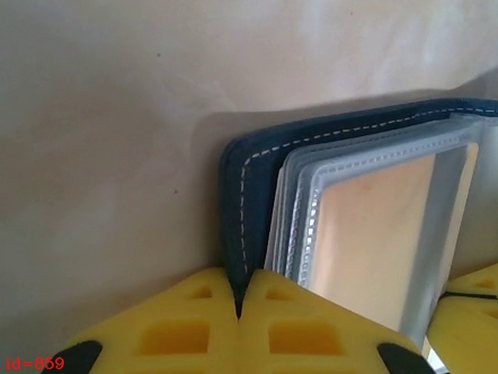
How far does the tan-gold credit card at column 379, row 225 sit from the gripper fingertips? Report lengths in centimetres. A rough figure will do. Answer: 4 cm
